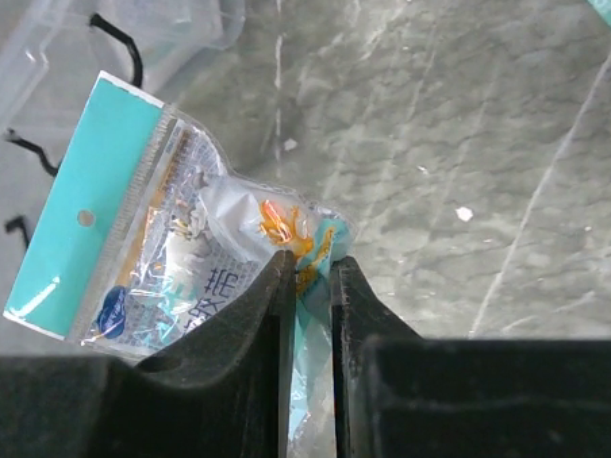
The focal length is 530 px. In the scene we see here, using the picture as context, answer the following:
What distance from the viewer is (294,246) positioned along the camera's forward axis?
0.144m

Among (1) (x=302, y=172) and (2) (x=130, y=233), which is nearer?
(2) (x=130, y=233)

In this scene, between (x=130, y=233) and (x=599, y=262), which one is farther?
(x=599, y=262)

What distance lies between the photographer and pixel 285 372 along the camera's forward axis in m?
0.117

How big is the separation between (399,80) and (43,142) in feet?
0.717

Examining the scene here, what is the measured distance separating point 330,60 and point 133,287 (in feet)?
0.595

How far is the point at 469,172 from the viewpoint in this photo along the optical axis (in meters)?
0.248

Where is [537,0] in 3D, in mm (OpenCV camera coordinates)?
(101, -99, 219)

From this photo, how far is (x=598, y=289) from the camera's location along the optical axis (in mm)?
221

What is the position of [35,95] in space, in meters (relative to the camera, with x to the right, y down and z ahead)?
(-0.157, -0.078, 0.314)

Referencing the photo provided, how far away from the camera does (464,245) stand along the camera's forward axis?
255 mm

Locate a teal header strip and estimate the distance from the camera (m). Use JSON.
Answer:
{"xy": [99, 192], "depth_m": 0.151}

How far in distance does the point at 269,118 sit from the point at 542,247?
0.562 feet

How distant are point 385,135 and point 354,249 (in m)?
0.065

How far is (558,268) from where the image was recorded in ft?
0.752

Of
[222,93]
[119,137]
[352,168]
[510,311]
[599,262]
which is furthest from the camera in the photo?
[222,93]

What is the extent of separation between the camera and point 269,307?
0.103 metres

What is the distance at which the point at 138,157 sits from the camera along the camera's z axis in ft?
0.485
